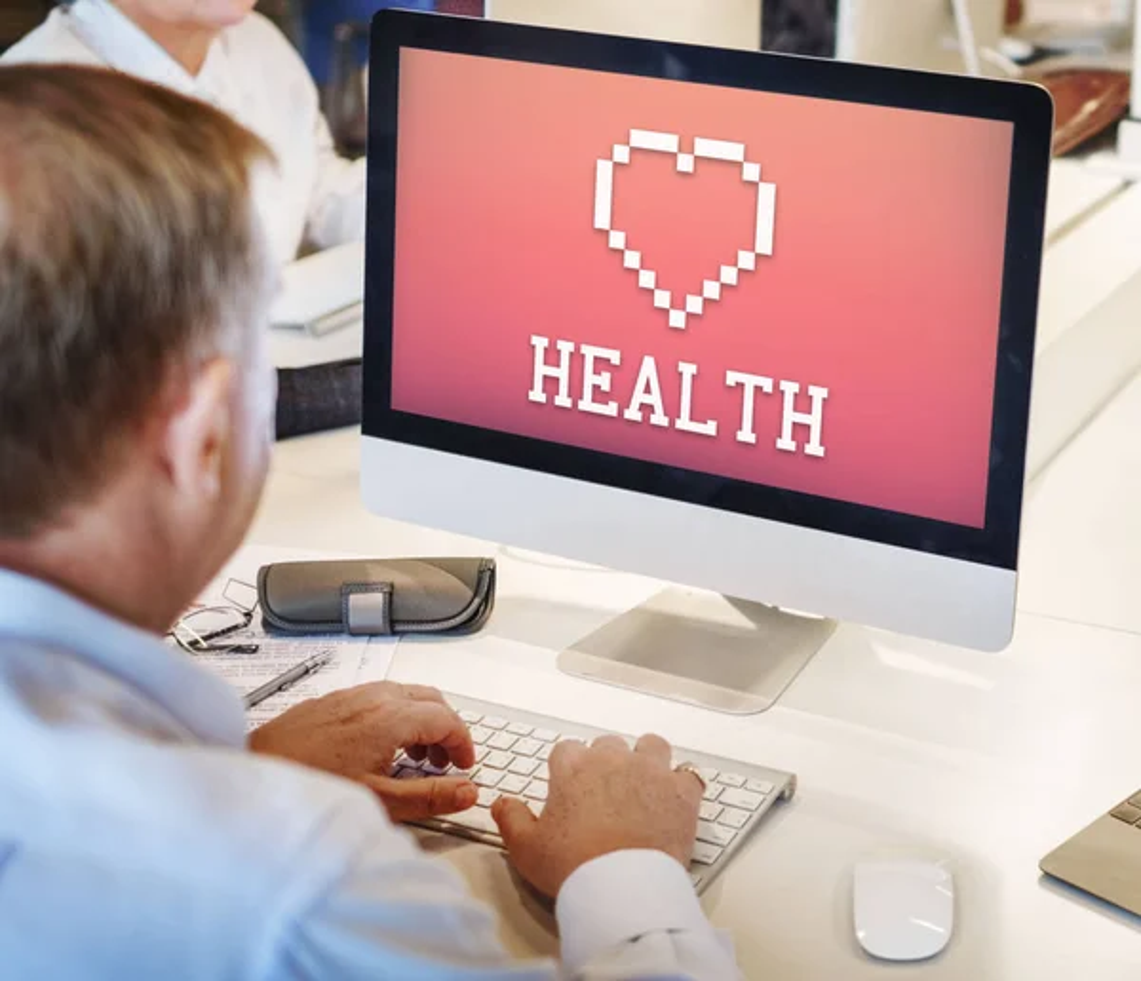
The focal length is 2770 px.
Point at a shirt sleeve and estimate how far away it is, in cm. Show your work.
Pixel: (463, 932)
Edge pixels: (291, 917), (729, 943)
Size in the image = √((729 - 291)² + (943 - 917)²) = 439 px
Real size ≈ 22.4 cm
Distance = focal length · real size / size in the image = 2770 · 22.4 / 439 = 141.3 cm
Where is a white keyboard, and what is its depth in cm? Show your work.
Pixel: (531, 774)
Edge pixels: (398, 759), (790, 797)
Size in the image = √((790 - 398)² + (797 - 759)²) = 394 px
Real size ≈ 25.9 cm
Distance = focal length · real size / size in the image = 2770 · 25.9 / 394 = 182.1 cm
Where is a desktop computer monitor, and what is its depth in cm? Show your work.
Pixel: (704, 333)
Edge pixels: (373, 139), (1018, 516)
Size in the image = √((1018 - 373)² + (516 - 139)²) = 747 px
Real size ≈ 51.7 cm
Distance = focal length · real size / size in the image = 2770 · 51.7 / 747 = 191.7 cm
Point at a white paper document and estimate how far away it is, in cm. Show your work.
Pixel: (284, 647)
Edge pixels: (206, 590), (350, 687)
Size in the image = √((350 - 206)² + (687 - 590)²) = 174 px
Real size ≈ 12.7 cm
Distance = focal length · real size / size in the image = 2770 · 12.7 / 174 = 202.2 cm
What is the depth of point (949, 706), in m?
1.95
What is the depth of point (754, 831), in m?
1.78
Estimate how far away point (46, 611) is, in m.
1.41
